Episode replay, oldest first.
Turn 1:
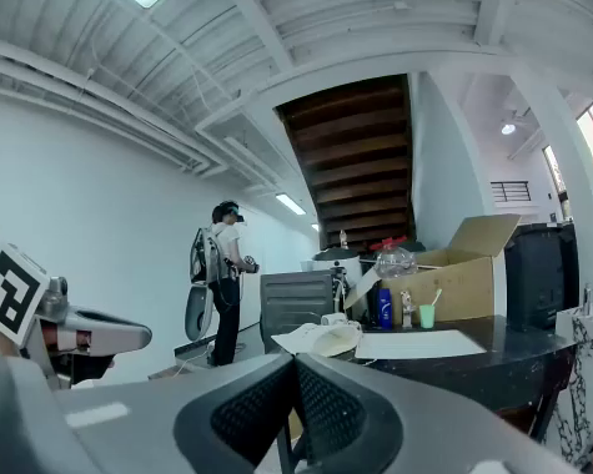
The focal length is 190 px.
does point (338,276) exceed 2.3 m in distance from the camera nope
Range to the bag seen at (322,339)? 0.53 m from the camera.
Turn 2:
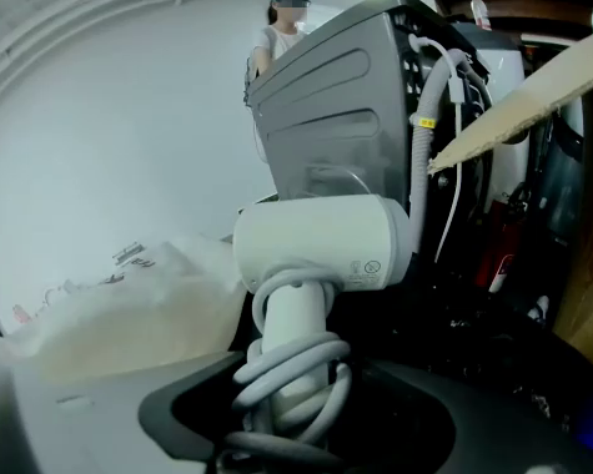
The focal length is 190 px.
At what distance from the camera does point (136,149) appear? 1.26 m from the camera.
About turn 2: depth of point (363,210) 0.13 m, roughly.
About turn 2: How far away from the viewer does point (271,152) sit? 0.59 m, roughly.
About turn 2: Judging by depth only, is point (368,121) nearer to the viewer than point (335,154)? yep
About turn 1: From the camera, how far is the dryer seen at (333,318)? Approximately 0.80 m.
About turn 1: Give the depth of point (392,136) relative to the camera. 1.78 m.
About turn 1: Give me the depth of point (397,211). I'd say 2.41 m.
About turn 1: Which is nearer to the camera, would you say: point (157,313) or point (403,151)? Point (157,313), it seems.
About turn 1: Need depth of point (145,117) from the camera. Roughly 1.31 m from the viewpoint.
